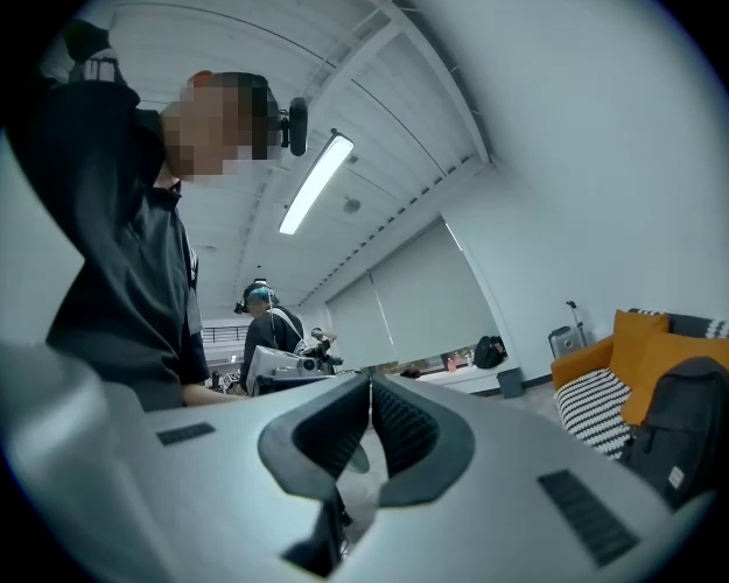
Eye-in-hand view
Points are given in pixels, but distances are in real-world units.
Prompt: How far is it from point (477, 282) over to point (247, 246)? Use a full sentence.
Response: Measured in 3D, the distance from point (477, 282) to point (247, 246) is 9.6 feet.

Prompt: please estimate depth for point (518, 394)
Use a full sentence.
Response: Measured from the camera, point (518, 394) is 4.3 feet away.

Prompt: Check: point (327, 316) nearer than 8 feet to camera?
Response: no

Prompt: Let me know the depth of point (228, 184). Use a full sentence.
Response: Point (228, 184) is at a depth of 4.1 feet.

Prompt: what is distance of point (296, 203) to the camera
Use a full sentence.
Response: In camera coordinates, point (296, 203) has a depth of 4.7 feet.

